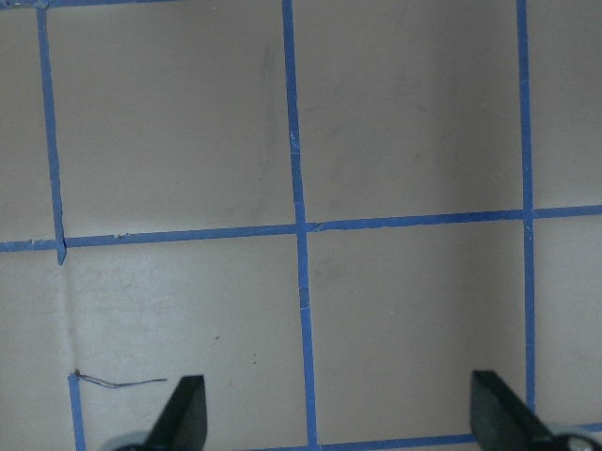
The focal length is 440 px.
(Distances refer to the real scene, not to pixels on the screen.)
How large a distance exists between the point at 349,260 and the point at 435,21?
25.8cm

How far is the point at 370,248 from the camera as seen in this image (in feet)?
1.498

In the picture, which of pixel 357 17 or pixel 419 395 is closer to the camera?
pixel 357 17

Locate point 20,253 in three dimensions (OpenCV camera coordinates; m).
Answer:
(-0.290, 0.028, 0.448)

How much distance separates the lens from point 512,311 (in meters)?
0.465

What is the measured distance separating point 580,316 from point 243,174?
0.390m

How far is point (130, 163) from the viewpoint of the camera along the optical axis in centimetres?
44.4

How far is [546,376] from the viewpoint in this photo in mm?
472

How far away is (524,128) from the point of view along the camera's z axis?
452 mm

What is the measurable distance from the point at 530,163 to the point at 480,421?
1.268 ft

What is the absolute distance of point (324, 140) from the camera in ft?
1.467

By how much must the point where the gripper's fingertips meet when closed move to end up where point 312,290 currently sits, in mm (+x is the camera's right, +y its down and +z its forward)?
(-2, 11, 298)

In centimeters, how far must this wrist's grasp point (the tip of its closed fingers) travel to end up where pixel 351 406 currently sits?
33.9

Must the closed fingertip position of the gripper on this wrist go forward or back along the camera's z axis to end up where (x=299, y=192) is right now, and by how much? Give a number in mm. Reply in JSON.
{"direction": "forward", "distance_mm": 290}

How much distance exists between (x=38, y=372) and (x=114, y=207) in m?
0.194

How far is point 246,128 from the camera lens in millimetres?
444

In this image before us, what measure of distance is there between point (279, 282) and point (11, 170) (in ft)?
0.967

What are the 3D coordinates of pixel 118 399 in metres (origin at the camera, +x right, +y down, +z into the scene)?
(-0.194, 0.184, 0.461)

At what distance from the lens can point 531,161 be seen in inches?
17.89

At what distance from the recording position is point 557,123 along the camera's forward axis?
0.452m

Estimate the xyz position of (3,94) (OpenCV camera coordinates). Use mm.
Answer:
(-300, -132, 435)

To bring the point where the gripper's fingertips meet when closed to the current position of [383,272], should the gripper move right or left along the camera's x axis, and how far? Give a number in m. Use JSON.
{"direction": "right", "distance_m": 0.072}

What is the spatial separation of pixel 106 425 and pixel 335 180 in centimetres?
35.4
